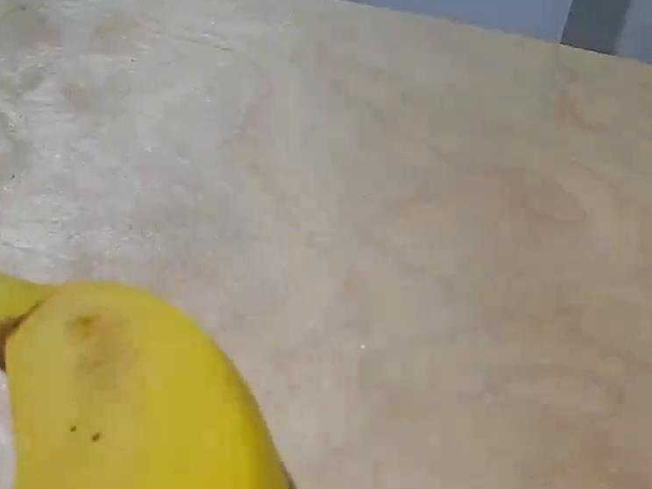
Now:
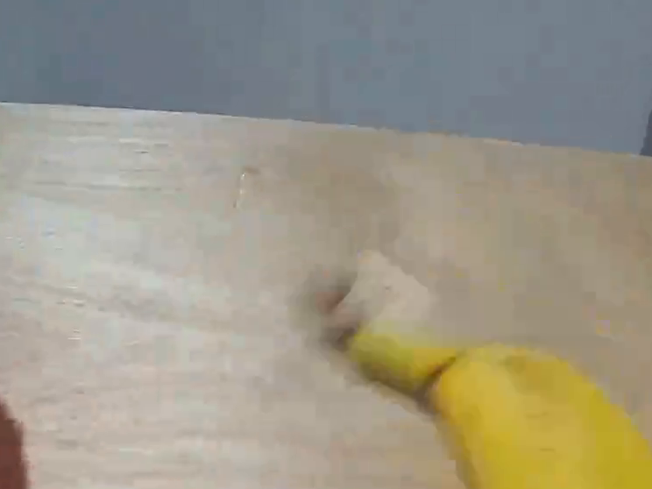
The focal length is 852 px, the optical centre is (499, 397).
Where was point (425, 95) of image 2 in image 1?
out of view
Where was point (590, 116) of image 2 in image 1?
out of view
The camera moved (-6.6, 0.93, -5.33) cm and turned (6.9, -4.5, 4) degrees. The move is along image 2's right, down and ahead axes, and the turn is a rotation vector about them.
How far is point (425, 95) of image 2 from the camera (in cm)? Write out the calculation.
In image 1: out of view, so can't triangulate
Depth by eye ≈ 125.9 cm
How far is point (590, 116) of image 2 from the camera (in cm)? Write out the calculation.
In image 1: out of view, so can't triangulate
Depth by eye ≈ 130.8 cm
